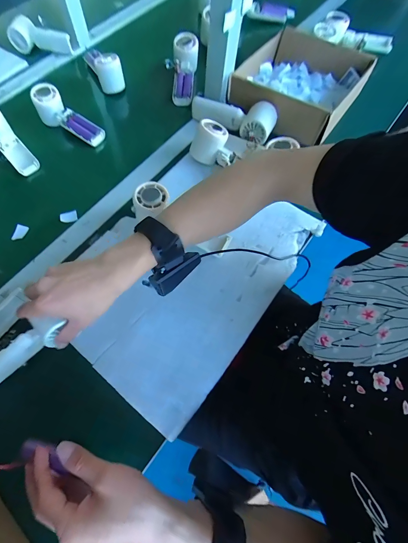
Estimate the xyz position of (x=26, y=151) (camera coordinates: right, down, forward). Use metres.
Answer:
(-0.359, -0.239, 0.476)

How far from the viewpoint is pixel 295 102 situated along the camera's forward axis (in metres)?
0.486

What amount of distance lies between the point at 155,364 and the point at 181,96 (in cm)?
57.9

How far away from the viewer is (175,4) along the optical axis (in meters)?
0.804

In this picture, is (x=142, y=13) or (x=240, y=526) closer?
(x=240, y=526)

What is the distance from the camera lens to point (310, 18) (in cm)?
85.9

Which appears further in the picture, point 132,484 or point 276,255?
point 276,255

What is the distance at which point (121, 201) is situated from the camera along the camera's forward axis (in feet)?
1.556

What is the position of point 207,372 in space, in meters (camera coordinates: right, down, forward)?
(0.001, 0.139, 0.340)

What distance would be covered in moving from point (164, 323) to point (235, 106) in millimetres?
424

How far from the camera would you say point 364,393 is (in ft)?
0.806

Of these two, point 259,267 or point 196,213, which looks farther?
point 259,267

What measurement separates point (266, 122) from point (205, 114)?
0.407 feet

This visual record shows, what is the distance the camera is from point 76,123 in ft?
1.654

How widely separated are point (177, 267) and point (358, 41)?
2.566 ft

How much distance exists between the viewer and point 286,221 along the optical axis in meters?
0.447

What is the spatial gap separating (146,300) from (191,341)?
8.7 centimetres

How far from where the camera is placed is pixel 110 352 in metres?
0.325

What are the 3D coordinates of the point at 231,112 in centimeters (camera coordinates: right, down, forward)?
(4.6, -30.1, 50.7)

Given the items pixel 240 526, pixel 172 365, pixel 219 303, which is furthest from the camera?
pixel 219 303

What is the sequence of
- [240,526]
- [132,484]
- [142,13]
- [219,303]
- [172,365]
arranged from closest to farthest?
[132,484], [240,526], [172,365], [219,303], [142,13]

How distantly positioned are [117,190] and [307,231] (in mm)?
348

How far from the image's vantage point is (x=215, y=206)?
0.339m
